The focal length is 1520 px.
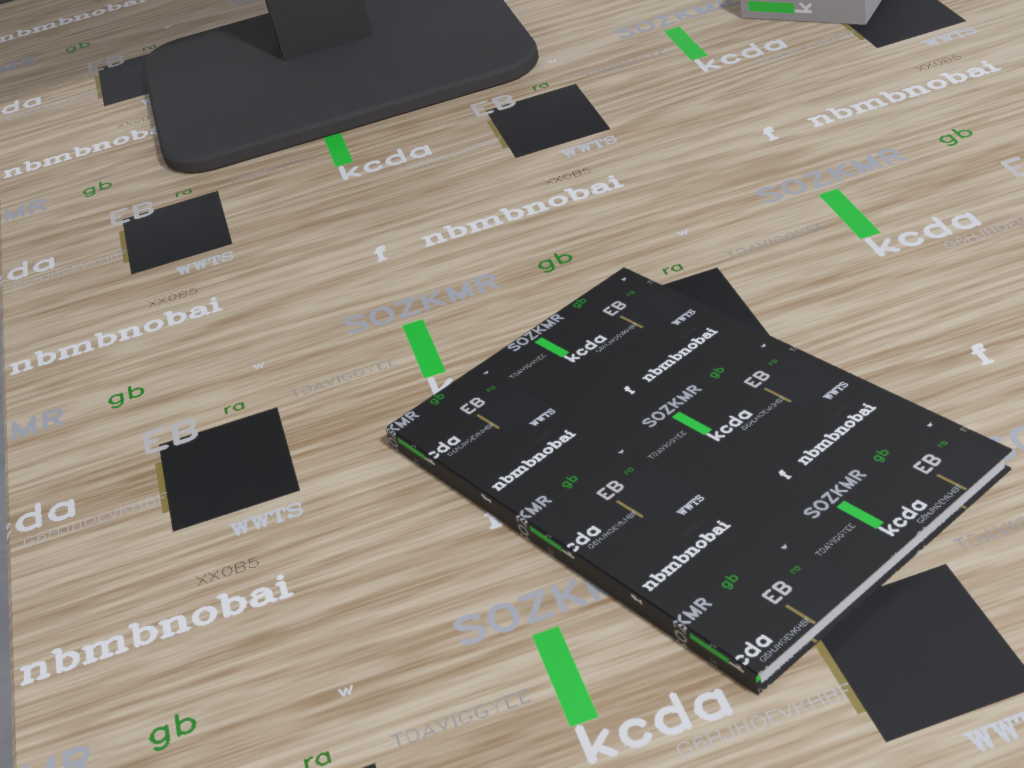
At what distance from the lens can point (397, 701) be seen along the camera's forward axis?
51.4 centimetres

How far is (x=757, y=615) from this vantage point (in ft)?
1.648

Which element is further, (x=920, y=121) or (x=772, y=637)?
(x=920, y=121)

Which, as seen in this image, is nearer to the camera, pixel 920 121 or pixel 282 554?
pixel 282 554

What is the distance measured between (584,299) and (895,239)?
14.1 cm

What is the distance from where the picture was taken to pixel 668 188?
73.7cm

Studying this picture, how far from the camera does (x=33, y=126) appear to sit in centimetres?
91.7

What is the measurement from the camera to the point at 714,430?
1.896 ft

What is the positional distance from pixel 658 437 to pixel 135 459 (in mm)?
224

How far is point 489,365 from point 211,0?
0.500 metres

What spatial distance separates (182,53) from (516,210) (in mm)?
305

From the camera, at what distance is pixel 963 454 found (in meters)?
0.544

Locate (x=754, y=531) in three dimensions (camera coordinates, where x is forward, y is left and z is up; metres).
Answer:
(0.533, -0.085, -0.052)

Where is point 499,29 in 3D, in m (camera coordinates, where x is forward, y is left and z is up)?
(0.886, 0.007, 0.206)

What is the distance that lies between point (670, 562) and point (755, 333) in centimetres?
13.1

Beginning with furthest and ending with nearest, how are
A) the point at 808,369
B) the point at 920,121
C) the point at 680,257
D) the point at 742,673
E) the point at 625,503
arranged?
1. the point at 920,121
2. the point at 680,257
3. the point at 808,369
4. the point at 625,503
5. the point at 742,673

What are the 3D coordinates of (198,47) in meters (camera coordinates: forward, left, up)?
(0.941, 0.194, 0.208)

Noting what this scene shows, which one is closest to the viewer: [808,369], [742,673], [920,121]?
[742,673]

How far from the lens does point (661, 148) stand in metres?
0.768

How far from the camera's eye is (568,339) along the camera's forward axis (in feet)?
2.096

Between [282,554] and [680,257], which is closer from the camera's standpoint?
[282,554]

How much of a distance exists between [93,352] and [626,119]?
0.297 meters

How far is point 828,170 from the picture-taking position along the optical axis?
725 millimetres
